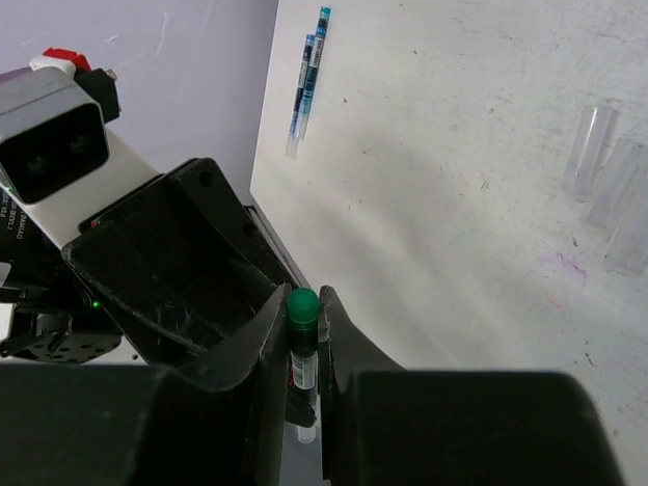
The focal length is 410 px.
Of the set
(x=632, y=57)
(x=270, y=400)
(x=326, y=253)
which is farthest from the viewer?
(x=326, y=253)

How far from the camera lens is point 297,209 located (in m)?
0.51

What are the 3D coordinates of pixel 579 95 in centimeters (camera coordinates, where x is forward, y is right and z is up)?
(19.9, 12.6, 7.3)

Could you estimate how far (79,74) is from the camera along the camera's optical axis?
165 millimetres

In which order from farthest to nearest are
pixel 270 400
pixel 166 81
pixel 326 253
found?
pixel 166 81 > pixel 326 253 > pixel 270 400

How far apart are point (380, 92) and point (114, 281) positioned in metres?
0.27

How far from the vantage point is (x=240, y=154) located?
0.71 m

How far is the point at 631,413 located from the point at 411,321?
6.07 inches

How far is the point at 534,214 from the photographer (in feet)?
0.73

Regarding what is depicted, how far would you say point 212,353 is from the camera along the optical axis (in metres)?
0.09

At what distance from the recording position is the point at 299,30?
1.637 ft

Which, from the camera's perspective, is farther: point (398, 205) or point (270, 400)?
point (398, 205)

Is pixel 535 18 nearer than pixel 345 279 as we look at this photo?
Yes

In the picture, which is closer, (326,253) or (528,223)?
(528,223)

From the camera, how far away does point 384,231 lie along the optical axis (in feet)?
1.13

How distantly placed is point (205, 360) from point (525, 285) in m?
0.20

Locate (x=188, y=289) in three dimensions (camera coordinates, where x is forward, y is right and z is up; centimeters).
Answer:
(20.3, -6.8, -2.3)

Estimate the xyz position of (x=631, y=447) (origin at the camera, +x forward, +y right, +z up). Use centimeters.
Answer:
(17.8, 13.8, -9.1)

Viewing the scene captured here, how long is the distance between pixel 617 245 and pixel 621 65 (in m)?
0.08

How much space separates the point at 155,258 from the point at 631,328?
22.0 cm

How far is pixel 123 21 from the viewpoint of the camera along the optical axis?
21.59 inches

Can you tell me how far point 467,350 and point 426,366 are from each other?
0.04 meters

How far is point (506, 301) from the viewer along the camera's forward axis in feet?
0.78
